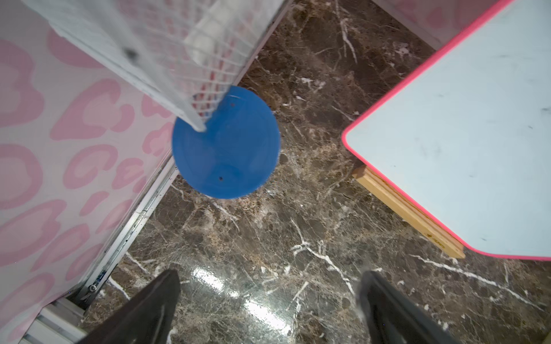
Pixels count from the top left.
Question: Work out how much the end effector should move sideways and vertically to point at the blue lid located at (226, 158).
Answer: Shift it 26 mm to the left and 41 mm up.

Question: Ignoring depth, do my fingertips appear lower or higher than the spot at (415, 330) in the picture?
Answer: The fingertips are higher in the picture.

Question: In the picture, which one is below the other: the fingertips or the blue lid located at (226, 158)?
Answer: The fingertips appear below the blue lid located at (226, 158) in the picture.

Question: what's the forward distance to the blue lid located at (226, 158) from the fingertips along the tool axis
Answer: 47 mm in the pointing direction.

